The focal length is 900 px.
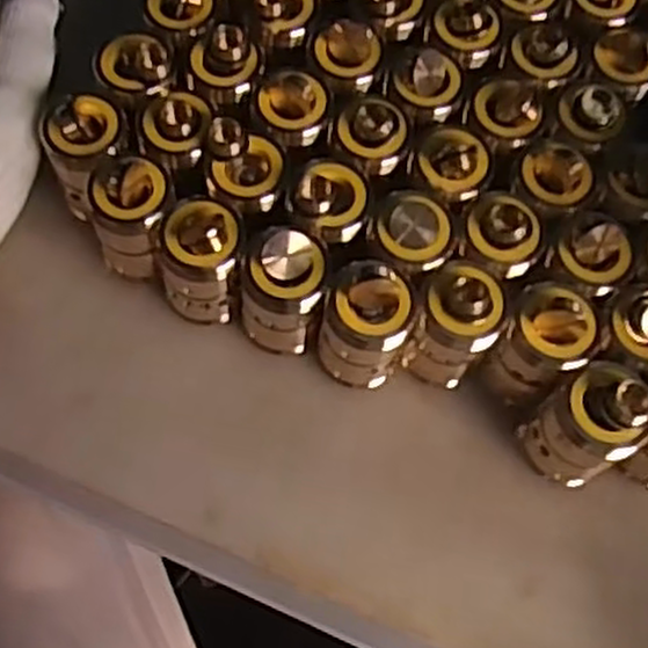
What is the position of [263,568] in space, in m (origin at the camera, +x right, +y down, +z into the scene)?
(-0.027, 0.108, 0.399)

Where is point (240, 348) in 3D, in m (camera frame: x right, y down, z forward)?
(-0.041, 0.012, 0.432)

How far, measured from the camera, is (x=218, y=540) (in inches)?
15.77

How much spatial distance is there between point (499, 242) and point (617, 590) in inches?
6.16

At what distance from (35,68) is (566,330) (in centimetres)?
26.5

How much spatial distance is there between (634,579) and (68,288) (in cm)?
28.8

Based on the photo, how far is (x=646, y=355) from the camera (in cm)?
38.5

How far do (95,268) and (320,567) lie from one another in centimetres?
17.8

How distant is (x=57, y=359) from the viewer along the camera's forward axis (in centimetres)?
41.6

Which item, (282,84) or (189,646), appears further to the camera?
(189,646)

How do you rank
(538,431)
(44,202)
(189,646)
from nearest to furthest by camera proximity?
(538,431) < (44,202) < (189,646)

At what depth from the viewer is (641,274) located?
0.402 m

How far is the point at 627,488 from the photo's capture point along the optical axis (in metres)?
0.420

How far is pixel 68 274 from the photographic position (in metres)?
0.432

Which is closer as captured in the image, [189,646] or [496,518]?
[496,518]

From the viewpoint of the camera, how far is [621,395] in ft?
1.193

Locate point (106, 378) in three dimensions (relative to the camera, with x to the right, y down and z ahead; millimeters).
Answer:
(-103, 26, 419)

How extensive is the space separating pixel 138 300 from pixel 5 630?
0.733 ft

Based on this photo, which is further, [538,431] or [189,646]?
[189,646]

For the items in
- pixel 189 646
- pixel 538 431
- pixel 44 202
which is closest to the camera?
pixel 538 431

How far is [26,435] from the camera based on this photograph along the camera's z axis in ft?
1.310

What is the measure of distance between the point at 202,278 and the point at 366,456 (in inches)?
4.36

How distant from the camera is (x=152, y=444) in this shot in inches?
16.17
